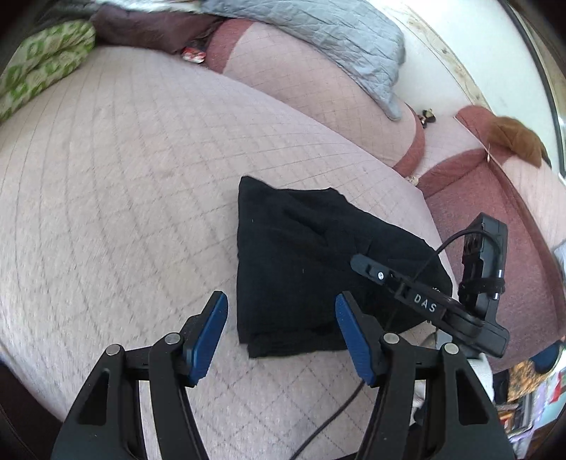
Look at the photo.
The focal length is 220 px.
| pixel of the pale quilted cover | (124, 212) |
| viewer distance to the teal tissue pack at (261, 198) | Not in this picture |
